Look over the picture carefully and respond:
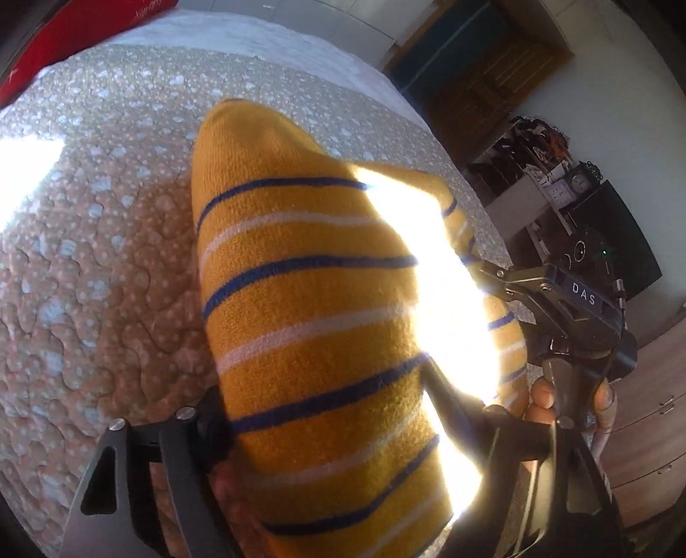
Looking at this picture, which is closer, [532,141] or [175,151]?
[175,151]

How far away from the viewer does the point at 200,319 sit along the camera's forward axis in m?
0.122

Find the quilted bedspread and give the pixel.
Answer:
[99,240]

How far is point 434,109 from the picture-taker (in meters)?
2.328

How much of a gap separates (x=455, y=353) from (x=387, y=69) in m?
2.989

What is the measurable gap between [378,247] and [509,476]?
0.093 m

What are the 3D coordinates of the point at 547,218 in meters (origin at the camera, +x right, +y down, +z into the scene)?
(1.262, -0.421, 1.201)

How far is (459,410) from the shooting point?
2.89 inches

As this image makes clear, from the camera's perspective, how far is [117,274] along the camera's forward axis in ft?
0.344

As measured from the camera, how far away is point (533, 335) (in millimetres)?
179

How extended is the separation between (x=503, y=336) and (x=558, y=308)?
0.161 ft

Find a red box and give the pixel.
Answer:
(64, 47)

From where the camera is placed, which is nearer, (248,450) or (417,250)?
(248,450)

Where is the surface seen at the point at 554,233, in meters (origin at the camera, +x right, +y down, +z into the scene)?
(1.293, -0.330, 1.185)

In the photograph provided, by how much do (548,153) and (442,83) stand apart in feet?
5.450

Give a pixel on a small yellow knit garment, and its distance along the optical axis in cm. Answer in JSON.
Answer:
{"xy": [308, 326], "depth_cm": 8.1}

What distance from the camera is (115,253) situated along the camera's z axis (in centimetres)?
10.8

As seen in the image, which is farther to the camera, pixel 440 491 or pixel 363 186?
pixel 363 186

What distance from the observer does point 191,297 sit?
4.89 inches

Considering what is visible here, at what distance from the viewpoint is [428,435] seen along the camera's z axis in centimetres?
9.0
